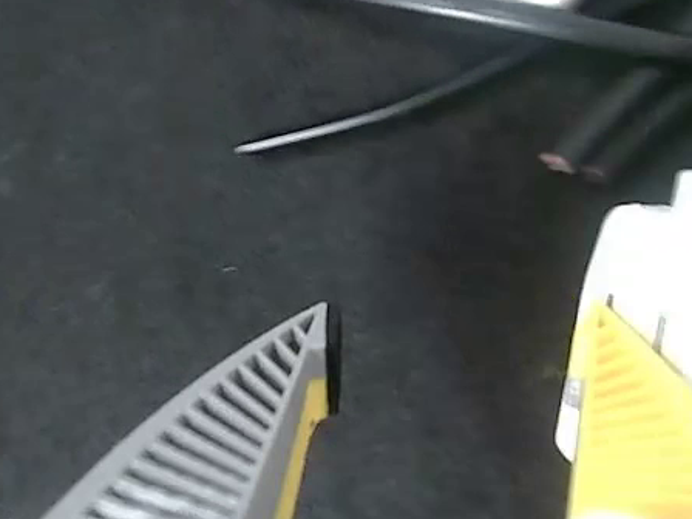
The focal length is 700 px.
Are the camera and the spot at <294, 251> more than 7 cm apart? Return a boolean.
true

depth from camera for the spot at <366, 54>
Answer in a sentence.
As far as I can tell, the spot at <366, 54> is 14.7 cm from the camera.

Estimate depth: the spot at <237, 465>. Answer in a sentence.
The image puts the spot at <237, 465> at a depth of 9.2 cm.

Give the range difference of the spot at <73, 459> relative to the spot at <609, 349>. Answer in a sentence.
The extra depth of the spot at <73, 459> over the spot at <609, 349> is 6.4 cm.

